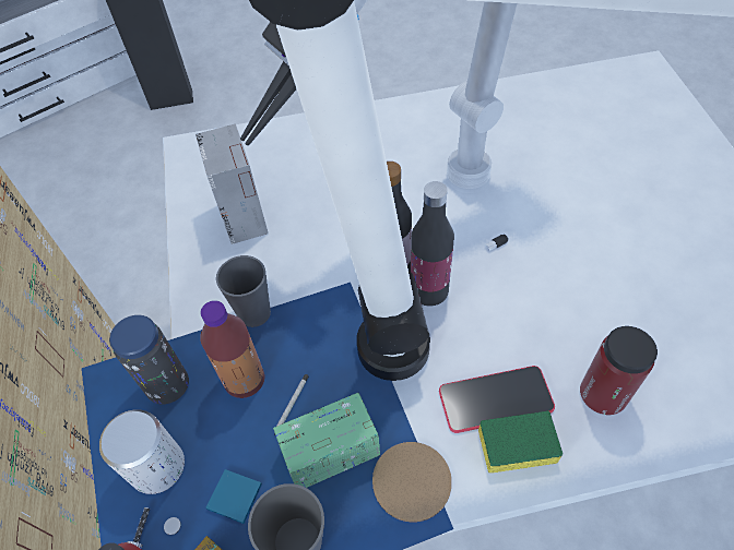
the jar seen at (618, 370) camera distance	784 mm
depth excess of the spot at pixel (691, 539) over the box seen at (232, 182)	391 mm
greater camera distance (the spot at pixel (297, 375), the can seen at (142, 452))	The spot at pixel (297, 375)
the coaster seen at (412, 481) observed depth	837 mm
